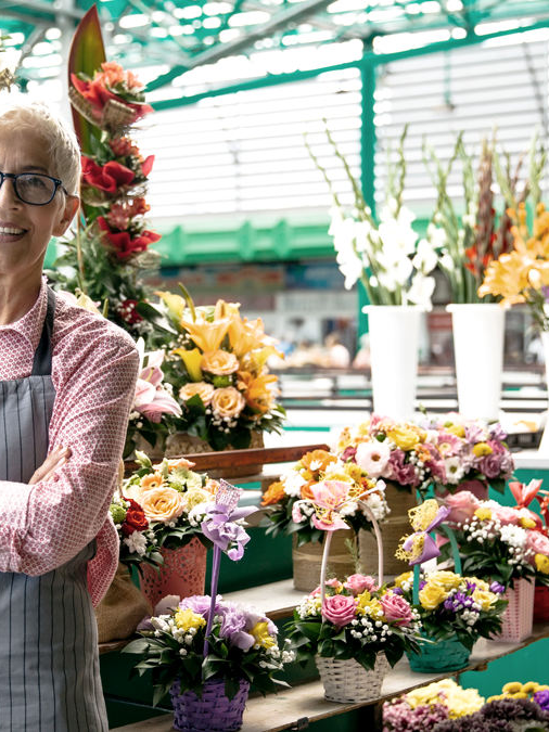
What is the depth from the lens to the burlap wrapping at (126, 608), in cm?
197.2
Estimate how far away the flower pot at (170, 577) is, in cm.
213.5
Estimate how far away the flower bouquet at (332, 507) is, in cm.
232.2
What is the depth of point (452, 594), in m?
2.256
